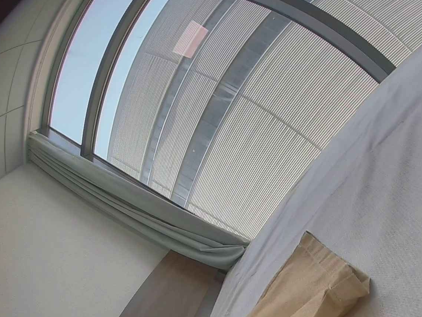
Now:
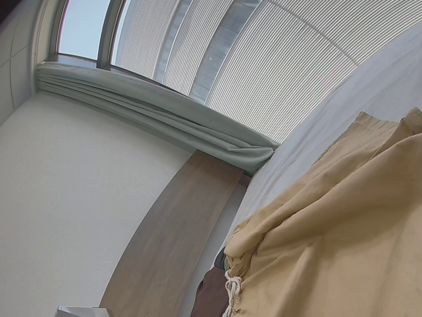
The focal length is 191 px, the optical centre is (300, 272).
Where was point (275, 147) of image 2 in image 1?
[246, 245]
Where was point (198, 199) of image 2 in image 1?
[172, 301]
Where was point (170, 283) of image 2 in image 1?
out of view
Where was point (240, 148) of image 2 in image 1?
[212, 247]
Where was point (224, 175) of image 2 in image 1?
[198, 274]
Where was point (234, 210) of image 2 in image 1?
[209, 311]
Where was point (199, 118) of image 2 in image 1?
[171, 218]
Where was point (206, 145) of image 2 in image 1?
[179, 245]
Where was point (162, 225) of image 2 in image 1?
out of view
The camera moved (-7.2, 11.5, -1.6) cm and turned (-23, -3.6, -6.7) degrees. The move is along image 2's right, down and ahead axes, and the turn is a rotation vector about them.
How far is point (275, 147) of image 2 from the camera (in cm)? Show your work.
Same point in image 1: (246, 245)
Lens distortion: too large to triangulate
Depth by eye ≈ 110.9 cm
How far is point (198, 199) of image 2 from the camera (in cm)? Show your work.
Same point in image 1: (172, 301)
Lens distortion: too large to triangulate
Depth by eye ≈ 105.7 cm
